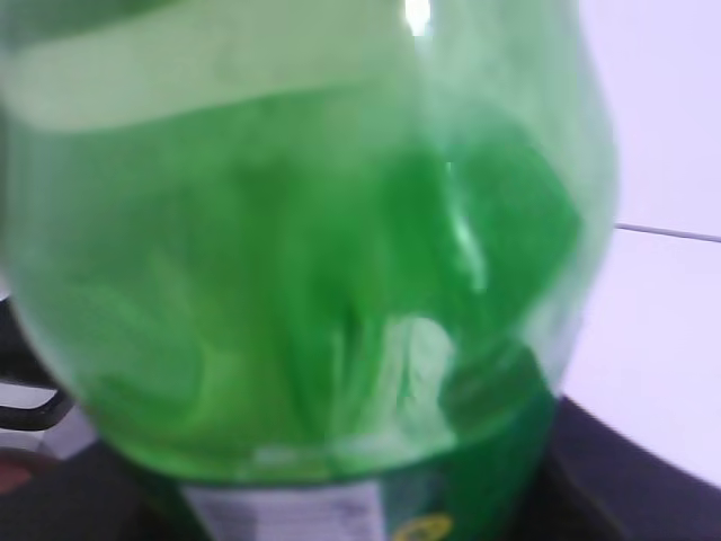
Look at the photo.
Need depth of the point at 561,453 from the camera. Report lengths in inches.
2.8in
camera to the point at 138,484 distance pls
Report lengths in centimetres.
6.7cm
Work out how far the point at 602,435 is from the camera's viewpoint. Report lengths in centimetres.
7.5cm
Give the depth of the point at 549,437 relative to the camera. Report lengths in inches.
3.0in
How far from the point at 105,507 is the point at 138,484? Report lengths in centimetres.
0.6cm
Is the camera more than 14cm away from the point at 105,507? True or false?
False
